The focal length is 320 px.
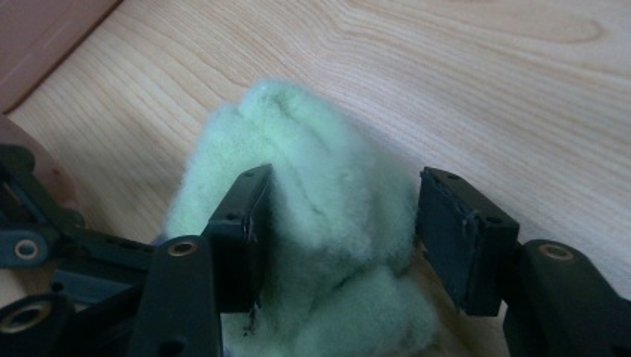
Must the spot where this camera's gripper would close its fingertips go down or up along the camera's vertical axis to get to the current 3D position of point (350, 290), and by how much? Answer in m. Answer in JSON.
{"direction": "down", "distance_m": 0.021}

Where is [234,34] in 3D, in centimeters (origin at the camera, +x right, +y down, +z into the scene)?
(-4.3, -7.7, 17.2)

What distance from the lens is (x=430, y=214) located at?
90 millimetres

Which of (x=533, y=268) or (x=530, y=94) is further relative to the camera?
(x=530, y=94)

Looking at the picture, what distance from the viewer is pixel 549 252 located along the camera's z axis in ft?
0.218

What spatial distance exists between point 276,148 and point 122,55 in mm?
156

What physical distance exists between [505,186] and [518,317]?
2.23 inches

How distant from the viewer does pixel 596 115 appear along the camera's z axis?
0.360ft

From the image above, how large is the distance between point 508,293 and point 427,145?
0.214 feet

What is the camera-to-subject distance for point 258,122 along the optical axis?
0.100 meters

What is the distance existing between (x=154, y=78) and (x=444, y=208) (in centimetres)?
16.7

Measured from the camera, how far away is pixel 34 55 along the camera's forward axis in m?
0.195

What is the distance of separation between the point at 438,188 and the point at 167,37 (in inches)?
6.98

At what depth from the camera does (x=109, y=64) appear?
193 mm

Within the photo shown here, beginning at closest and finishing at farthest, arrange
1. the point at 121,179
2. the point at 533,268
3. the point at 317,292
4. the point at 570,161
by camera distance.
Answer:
the point at 533,268 → the point at 317,292 → the point at 570,161 → the point at 121,179

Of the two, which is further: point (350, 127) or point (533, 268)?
point (350, 127)

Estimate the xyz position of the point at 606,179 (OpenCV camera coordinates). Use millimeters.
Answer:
(93, 0, 103)

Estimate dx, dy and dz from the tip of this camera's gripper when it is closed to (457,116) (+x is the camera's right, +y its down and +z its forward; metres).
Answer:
(0.046, -0.032, 0.011)

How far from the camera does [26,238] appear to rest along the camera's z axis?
0.071 meters

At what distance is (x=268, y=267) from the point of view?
0.084 meters

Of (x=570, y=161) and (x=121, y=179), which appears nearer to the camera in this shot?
(x=570, y=161)

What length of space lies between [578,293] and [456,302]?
0.027 meters

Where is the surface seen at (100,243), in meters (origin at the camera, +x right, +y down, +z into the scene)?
(-0.052, 0.016, 0.078)

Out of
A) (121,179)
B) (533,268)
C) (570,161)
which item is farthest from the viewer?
(121,179)

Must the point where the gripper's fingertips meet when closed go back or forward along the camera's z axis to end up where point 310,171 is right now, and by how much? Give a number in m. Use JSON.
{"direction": "back", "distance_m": 0.023}

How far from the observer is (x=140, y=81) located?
0.180 meters

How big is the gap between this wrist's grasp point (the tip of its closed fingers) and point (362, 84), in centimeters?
5.8
